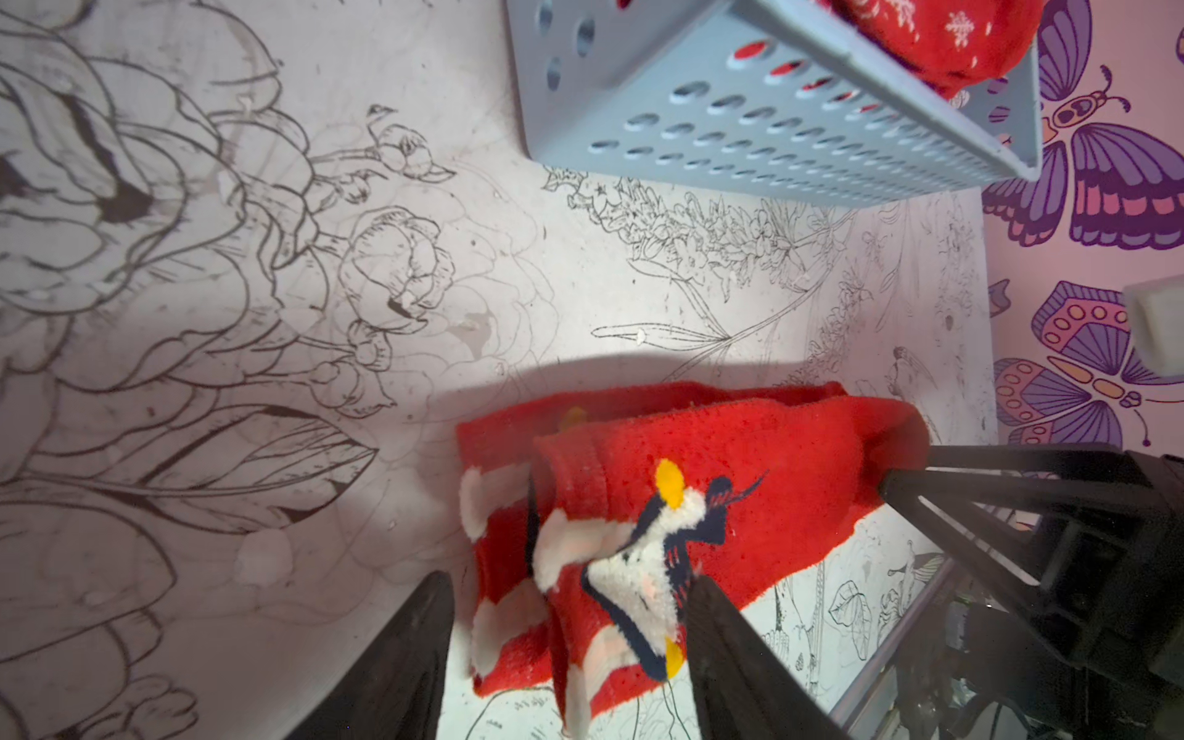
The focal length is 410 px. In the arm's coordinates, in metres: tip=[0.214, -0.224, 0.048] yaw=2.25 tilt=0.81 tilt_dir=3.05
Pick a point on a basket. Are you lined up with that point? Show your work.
Basket: pixel (746, 96)
Spot straight below the gripper: (549, 582)
Gap right in the image ≈ 0.036 m
Gap up in the image ≈ 0.113 m
Image right, in the arm's axes = (cos(yaw), sin(yaw)) = (cos(2.25), sin(2.25)) = (-0.628, 0.778)
Image up, in the arm's axes = (-sin(yaw), cos(yaw)) = (-0.778, -0.628)
Move = gap right × image right + gap up × image up = 0.036 × (-0.628, 0.778) + 0.113 × (-0.778, -0.628) = (-0.111, -0.043) m
Goal = tip + move = (0.214, -0.224) + (-0.111, -0.043) = (0.103, -0.267) m
Length of the move = √((-0.111)² + (-0.043)²) = 0.119 m
Lined up (within 0.02 m)? 0.119 ≥ 0.02, so no
